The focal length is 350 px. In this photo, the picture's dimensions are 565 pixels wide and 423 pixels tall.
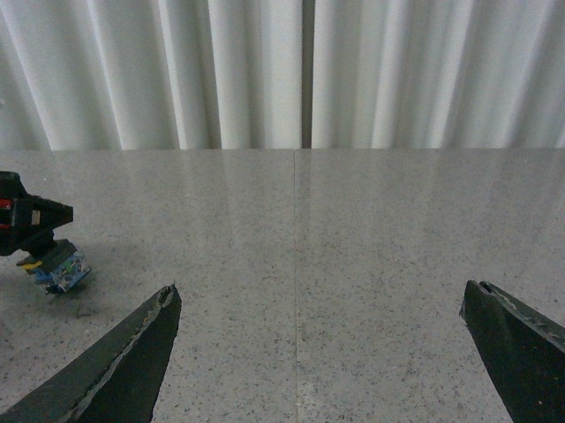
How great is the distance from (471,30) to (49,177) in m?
0.758

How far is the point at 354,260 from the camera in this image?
0.383 meters

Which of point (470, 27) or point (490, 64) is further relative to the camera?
point (490, 64)

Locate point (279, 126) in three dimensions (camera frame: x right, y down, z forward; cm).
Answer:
(-0.7, -17.6, 69.3)

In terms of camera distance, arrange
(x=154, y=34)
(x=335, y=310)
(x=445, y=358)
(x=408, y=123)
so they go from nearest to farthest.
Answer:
(x=445, y=358) → (x=335, y=310) → (x=154, y=34) → (x=408, y=123)

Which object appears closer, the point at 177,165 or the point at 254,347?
the point at 254,347

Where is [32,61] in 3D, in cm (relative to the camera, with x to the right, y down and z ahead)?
(-45.0, -27.8, 62.5)

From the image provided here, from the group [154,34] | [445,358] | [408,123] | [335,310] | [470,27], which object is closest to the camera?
[445,358]

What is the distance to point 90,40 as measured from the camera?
63.5cm

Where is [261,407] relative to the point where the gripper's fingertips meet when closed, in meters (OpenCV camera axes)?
(-0.022, 0.110, 0.141)

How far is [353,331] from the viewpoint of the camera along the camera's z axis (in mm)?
298

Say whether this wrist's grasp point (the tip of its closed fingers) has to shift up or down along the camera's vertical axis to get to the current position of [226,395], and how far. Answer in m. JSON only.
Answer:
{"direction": "down", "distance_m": 0.106}

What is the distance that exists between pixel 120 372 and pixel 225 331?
239 mm

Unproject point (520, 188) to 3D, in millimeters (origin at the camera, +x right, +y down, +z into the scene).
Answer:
(366, -42, 537)

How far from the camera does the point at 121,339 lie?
7.4cm

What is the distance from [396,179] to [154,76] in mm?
495

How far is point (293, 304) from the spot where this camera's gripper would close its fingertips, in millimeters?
234

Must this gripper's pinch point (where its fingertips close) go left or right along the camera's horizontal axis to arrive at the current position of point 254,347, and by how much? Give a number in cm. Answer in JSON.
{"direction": "left", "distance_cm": 3.1}

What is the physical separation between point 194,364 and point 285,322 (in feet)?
0.270

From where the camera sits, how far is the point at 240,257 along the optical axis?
389mm

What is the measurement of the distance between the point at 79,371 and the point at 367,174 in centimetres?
55.6

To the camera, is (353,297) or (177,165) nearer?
(353,297)

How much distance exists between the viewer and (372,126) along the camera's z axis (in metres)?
0.697

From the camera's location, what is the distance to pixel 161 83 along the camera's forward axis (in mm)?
690

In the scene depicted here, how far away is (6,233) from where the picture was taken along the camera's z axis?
11.25 inches

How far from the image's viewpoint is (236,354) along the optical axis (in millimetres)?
278

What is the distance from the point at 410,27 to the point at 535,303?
0.485 m
